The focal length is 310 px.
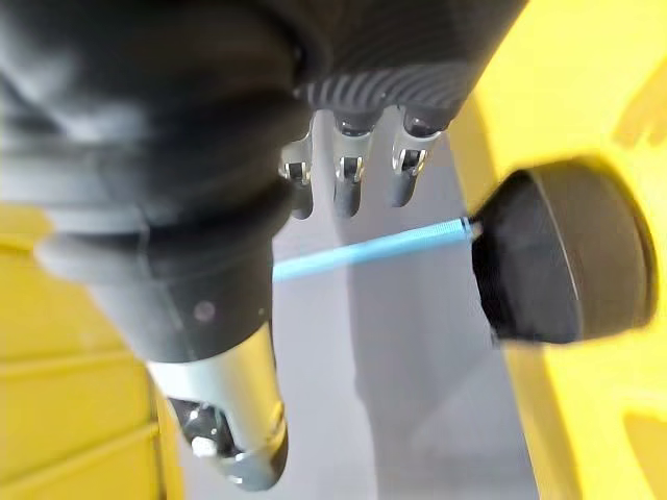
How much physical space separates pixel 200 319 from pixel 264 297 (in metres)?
0.018

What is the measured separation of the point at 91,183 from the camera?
5.0 centimetres

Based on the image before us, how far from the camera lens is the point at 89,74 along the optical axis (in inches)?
1.62

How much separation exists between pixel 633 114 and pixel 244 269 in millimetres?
376

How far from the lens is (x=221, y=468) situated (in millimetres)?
110

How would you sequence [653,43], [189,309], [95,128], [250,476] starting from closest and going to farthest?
[95,128] < [189,309] < [250,476] < [653,43]

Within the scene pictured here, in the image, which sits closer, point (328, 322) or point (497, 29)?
point (497, 29)

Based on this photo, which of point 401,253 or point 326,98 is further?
point 401,253

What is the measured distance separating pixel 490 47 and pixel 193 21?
0.076 metres

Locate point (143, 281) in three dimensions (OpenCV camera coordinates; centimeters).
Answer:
(-3.6, 0.4, 6.3)

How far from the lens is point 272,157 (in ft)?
0.219

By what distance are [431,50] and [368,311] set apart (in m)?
0.790

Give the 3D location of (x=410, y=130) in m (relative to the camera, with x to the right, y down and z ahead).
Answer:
(0.037, -0.057, 0.137)

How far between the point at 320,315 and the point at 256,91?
83.5 centimetres

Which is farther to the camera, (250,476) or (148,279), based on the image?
(250,476)

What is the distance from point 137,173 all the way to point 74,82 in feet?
0.043

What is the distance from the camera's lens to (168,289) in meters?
0.066

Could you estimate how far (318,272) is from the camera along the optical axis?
0.888 meters

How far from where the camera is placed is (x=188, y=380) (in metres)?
0.091

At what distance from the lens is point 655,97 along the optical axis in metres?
0.254

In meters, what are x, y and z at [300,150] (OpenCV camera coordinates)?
(-0.012, -0.054, 0.151)

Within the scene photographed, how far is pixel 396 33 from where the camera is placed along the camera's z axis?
0.064 meters

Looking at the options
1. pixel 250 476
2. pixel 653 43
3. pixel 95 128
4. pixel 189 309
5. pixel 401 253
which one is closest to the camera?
pixel 95 128
